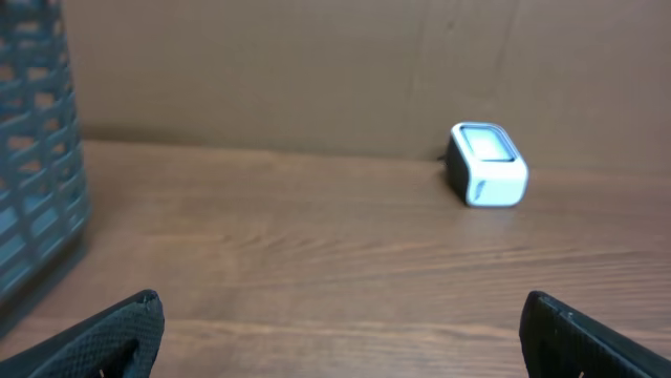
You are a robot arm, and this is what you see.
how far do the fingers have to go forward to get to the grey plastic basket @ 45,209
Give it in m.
0.163 metres from the fingertips.
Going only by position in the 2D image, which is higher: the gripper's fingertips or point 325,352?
The gripper's fingertips are higher in the 2D image.
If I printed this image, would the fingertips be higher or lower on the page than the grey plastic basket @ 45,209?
In the image, the fingertips appear lower than the grey plastic basket @ 45,209.
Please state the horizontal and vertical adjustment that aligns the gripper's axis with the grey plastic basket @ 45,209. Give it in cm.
Shift 23.2 centimetres to the left and 6.0 centimetres down.
